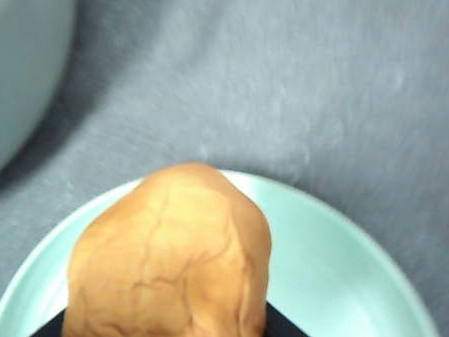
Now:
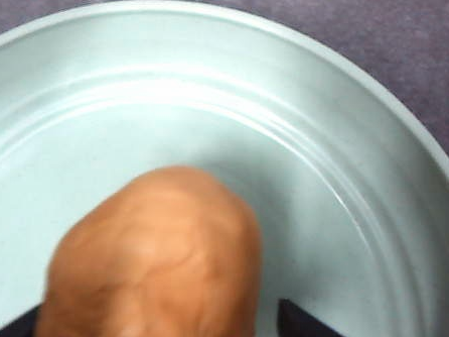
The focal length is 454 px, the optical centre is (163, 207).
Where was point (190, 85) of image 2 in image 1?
hidden
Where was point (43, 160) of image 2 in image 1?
hidden
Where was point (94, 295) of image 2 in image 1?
moved
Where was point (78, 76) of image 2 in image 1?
hidden
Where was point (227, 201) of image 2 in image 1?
moved
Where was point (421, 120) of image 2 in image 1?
[415, 275]
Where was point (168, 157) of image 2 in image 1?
hidden
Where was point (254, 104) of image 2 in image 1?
[303, 246]
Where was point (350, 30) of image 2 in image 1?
[374, 205]
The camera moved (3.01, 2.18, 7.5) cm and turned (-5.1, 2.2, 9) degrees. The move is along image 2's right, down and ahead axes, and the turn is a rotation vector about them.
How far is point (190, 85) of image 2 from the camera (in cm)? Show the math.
Match in image 1: hidden, so can't triangulate
Estimated depth ≈ 14.9 cm
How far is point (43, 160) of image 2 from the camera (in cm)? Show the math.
Match in image 1: hidden, so can't triangulate
Estimated depth ≈ 15.9 cm
